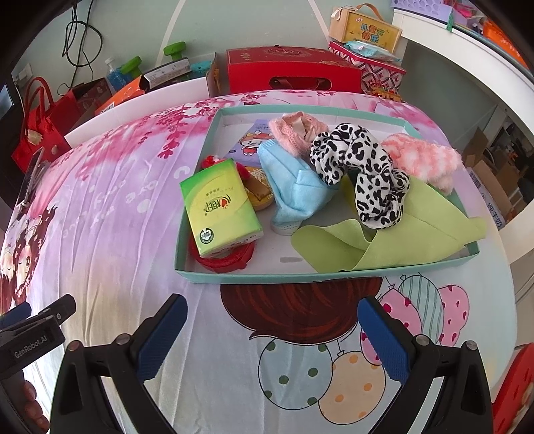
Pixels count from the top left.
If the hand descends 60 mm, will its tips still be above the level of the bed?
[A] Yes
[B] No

[B]

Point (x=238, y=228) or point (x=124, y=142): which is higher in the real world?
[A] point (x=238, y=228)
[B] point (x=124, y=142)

[A]

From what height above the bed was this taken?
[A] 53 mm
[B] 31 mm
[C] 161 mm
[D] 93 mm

[C]

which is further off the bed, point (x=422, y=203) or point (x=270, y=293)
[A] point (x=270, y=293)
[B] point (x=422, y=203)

[B]

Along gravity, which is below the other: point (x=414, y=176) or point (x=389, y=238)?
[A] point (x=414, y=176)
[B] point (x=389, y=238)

[B]

